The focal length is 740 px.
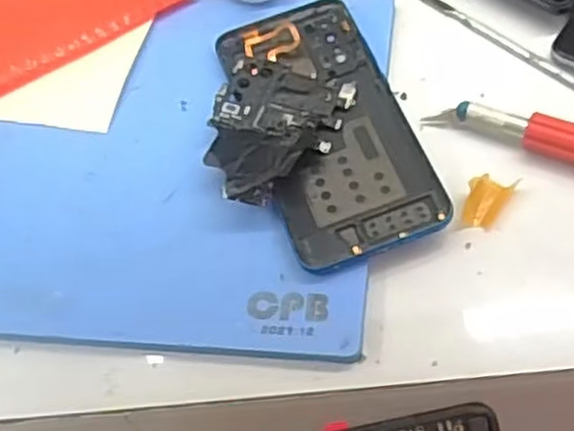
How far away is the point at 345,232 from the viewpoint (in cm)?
34.8

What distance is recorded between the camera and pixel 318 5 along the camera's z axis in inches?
16.96

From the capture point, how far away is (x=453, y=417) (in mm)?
251

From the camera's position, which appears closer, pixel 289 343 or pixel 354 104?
pixel 289 343

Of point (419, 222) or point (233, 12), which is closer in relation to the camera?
point (419, 222)

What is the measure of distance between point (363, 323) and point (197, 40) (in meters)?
0.20

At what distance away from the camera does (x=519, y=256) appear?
0.34 meters

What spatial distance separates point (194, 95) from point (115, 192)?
2.77 inches

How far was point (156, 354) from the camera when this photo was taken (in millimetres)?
338

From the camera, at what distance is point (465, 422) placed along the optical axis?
0.25 m

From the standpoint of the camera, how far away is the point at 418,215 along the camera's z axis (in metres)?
0.35

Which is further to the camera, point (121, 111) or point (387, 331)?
point (121, 111)

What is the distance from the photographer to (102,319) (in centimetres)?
34.6

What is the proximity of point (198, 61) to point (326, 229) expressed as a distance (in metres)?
0.14

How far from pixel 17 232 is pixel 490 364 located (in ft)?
0.78

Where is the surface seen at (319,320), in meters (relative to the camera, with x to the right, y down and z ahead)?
(0.015, 0.047, 0.328)

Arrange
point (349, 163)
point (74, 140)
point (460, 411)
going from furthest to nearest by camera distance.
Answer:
point (74, 140)
point (349, 163)
point (460, 411)

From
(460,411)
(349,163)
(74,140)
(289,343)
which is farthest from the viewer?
(74,140)

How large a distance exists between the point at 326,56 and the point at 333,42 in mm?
12

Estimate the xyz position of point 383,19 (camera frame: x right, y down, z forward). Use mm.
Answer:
(55, -109, 421)

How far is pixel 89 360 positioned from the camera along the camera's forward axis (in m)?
0.34

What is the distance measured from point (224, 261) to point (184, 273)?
19 millimetres

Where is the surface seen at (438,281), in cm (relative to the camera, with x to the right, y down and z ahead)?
(7.1, 3.1, 33.9)
